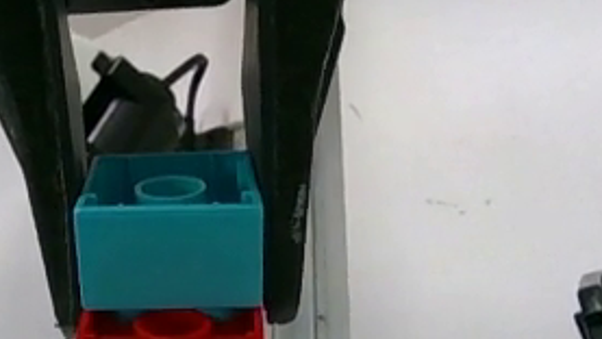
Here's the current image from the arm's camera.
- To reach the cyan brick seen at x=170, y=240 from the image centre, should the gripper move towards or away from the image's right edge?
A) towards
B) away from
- B
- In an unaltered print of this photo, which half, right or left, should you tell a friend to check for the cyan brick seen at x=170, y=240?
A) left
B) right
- A
